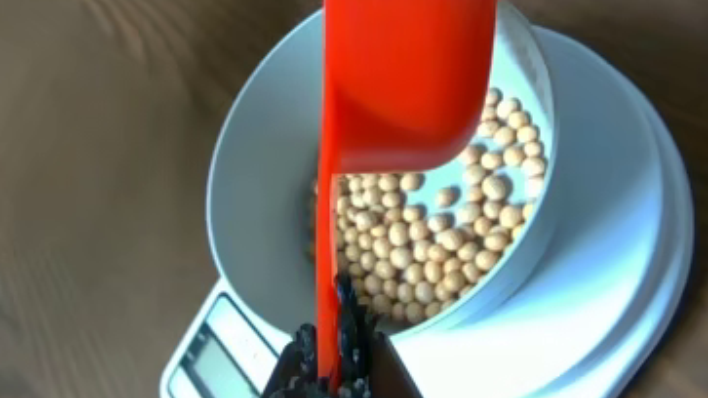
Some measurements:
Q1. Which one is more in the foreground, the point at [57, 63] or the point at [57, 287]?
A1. The point at [57, 287].

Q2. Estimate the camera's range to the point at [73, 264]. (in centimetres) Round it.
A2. Approximately 39 centimetres.

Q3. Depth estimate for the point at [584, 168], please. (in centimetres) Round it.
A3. Approximately 20 centimetres.

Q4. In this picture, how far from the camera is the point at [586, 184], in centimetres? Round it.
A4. Approximately 20 centimetres.

